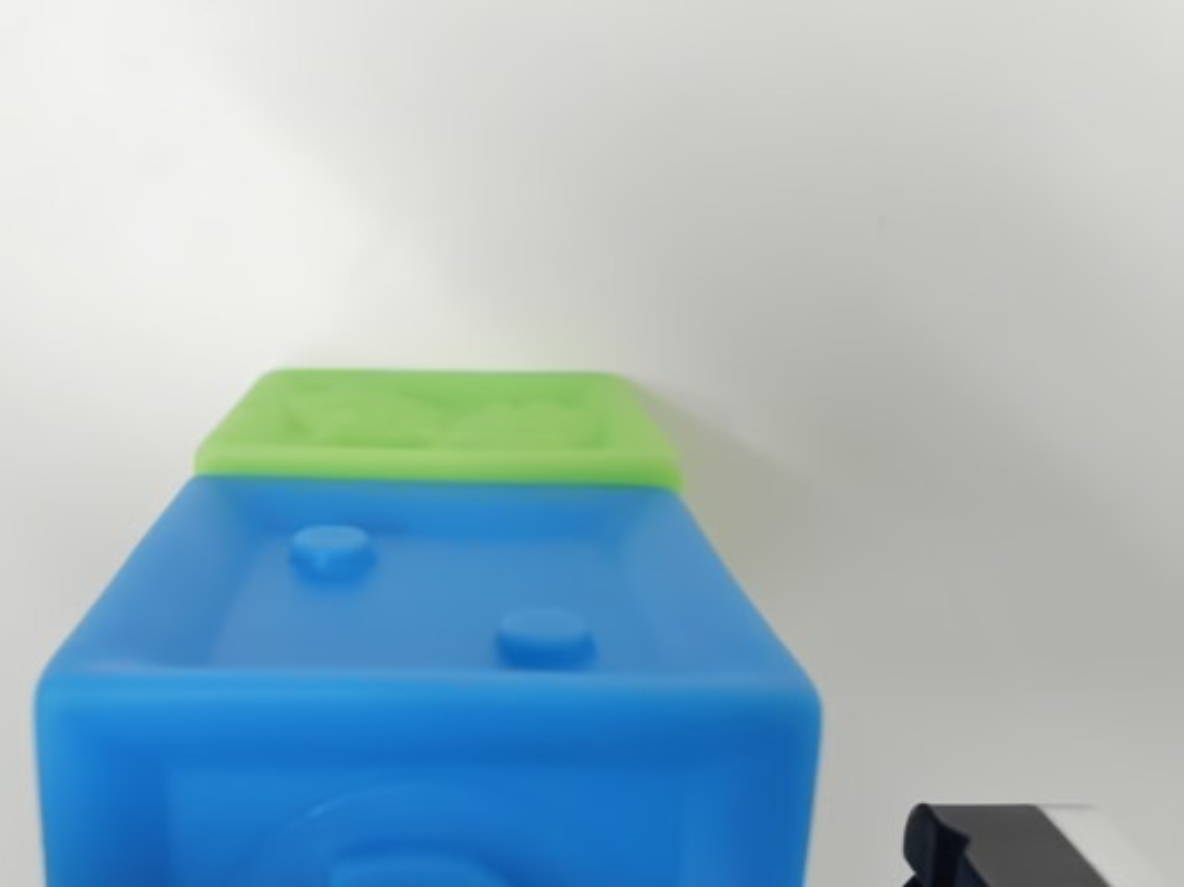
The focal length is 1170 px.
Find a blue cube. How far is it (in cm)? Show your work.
Location: (429, 772)
Edges: (42, 774), (814, 774)
Size in pixels = 814 - 42 = 772 px
Real size ≈ 5.4 cm
Distance = focal length * real size / size in pixels = 1170 * 5.4 / 772 = 8.2 cm
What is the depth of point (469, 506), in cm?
12.0
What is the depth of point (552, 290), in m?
0.173
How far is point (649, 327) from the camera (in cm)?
17.4
